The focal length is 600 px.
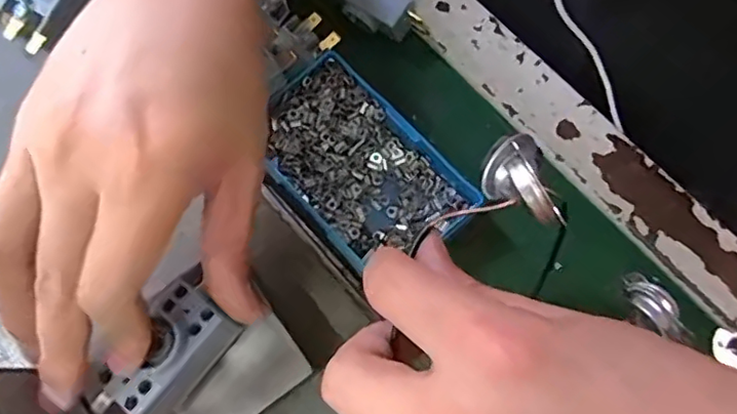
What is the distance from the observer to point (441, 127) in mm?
327

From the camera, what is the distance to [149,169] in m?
0.180

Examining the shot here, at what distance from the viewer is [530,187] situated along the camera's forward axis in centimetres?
18.3

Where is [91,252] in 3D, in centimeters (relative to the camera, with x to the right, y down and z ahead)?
(-8.3, 1.4, 18.0)

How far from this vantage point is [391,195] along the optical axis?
0.312m

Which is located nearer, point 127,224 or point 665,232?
point 127,224

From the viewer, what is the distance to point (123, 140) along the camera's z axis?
0.587ft

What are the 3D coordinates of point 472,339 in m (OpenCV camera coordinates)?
(0.025, 0.032, 0.146)

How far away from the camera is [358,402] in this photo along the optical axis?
16.3cm

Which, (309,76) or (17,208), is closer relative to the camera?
(17,208)

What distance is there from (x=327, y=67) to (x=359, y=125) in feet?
0.116

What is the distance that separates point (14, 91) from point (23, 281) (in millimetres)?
159

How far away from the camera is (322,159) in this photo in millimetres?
315

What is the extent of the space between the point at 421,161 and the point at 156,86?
0.157m

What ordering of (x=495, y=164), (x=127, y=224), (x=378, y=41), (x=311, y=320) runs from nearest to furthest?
(x=127, y=224), (x=495, y=164), (x=311, y=320), (x=378, y=41)

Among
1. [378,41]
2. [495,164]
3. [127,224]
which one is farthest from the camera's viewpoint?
[378,41]

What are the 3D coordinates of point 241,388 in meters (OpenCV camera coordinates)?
(-0.051, 0.073, 0.240)

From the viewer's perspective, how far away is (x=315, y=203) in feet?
1.001

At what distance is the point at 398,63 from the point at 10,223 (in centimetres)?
21.3

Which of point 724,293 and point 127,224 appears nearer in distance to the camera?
point 127,224

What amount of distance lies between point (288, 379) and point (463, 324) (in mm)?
115

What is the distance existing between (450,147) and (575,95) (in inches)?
2.96

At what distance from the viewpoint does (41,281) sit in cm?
18.8
